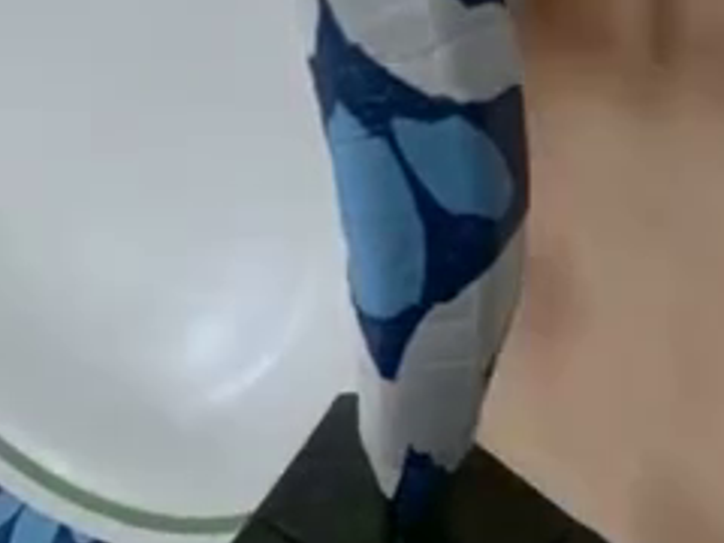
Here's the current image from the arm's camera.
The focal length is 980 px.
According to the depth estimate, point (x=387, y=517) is 7.8 cm from the camera.
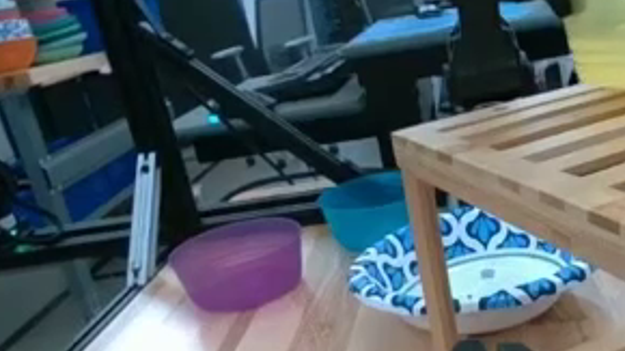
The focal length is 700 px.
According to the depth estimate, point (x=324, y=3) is 511.9 cm from the camera.
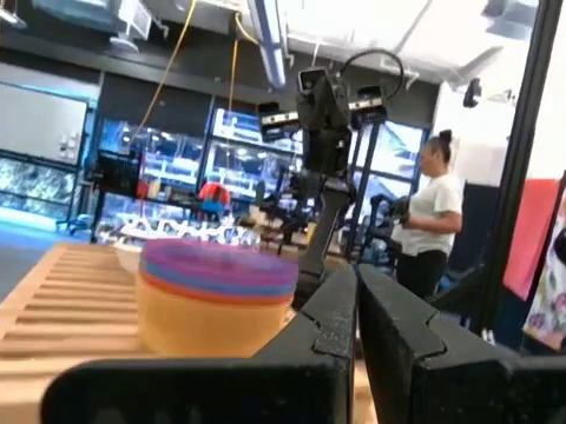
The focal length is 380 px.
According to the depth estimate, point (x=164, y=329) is 25.9 cm from the camera.
